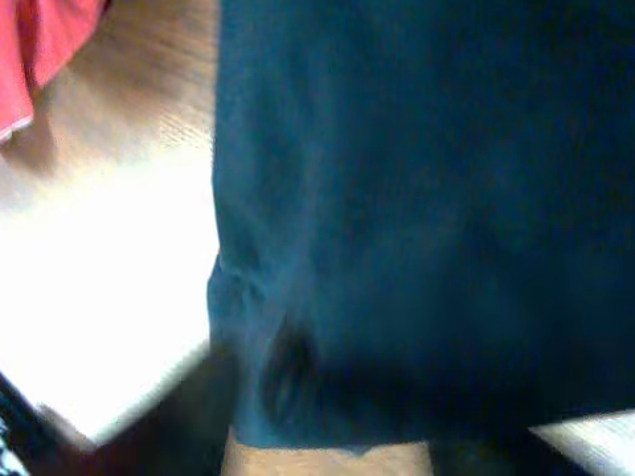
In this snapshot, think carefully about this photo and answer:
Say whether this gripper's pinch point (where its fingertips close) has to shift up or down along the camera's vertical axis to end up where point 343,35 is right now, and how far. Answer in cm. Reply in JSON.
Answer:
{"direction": "up", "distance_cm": 10.0}

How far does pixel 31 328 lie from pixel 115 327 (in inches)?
4.62

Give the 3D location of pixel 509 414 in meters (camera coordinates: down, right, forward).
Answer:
(0.035, 0.038, 0.084)

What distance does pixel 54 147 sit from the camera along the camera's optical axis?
0.881 feet

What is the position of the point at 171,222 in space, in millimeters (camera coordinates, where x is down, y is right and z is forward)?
(-8, -77, 228)

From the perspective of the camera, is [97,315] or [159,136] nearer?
[159,136]

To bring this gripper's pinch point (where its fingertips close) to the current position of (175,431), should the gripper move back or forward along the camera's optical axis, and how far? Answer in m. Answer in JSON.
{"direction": "back", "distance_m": 0.039}

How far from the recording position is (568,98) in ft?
0.348

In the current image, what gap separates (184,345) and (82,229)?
0.337 feet

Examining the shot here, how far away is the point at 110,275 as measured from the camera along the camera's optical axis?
0.268 metres

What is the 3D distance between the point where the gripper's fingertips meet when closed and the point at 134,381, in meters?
0.230

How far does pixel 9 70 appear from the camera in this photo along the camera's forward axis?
183mm

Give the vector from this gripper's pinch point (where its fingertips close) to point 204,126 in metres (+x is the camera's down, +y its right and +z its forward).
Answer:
(-0.087, -0.054, 0.106)

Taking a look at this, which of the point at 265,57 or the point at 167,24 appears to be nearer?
the point at 265,57

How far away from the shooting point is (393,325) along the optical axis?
99mm

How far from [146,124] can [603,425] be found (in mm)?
234

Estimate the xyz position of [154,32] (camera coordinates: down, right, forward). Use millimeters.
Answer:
(-98, -78, 204)

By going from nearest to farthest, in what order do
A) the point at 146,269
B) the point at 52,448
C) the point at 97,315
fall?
1. the point at 146,269
2. the point at 97,315
3. the point at 52,448

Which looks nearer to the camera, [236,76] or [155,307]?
[236,76]

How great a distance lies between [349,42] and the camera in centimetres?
13.6

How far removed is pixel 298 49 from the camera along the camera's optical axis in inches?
5.83

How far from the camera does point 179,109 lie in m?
0.207

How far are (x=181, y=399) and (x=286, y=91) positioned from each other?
0.381ft

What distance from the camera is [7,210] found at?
32.0cm

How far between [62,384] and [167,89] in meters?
0.258

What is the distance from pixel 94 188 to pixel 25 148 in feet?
0.243

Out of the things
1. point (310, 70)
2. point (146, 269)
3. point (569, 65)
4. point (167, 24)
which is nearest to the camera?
point (569, 65)
